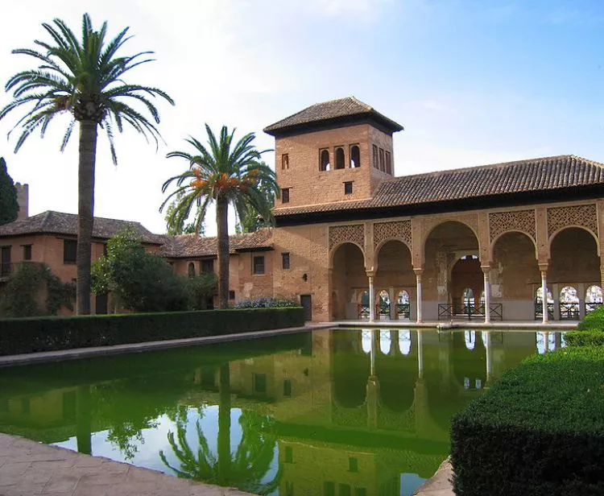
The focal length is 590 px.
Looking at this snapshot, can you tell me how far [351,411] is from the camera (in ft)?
26.6

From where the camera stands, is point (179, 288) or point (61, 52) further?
point (179, 288)

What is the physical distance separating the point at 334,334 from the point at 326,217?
8.48 meters

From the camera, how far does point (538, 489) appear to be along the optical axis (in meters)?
3.31

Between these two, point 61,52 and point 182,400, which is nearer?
point 182,400

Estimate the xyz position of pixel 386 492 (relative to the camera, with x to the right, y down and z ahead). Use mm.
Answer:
(703, 2042, 4945)

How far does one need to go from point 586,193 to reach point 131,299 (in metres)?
19.7

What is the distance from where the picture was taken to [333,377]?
11.2 metres

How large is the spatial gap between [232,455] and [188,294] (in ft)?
73.8

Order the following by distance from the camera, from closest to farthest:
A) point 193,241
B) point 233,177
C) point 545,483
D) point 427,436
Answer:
point 545,483 < point 427,436 < point 233,177 < point 193,241

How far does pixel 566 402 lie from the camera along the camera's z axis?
13.2ft

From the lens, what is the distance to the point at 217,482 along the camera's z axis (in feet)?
17.0

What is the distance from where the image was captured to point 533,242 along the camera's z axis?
82.4 feet

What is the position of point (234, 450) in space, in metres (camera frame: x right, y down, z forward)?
(-0.70, 2.12, 6.19)

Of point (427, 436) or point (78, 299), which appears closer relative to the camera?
point (427, 436)

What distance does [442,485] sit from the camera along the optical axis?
462 cm

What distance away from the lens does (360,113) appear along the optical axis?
96.7ft

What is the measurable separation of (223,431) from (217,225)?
1786cm

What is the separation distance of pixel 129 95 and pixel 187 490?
16702 millimetres

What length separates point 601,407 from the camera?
3.77 meters

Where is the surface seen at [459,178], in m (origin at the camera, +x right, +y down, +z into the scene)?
(7.35, -3.25, 27.64)

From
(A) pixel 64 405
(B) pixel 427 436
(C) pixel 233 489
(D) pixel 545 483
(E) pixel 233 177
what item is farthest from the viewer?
(E) pixel 233 177

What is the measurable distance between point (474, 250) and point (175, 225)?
14337 mm
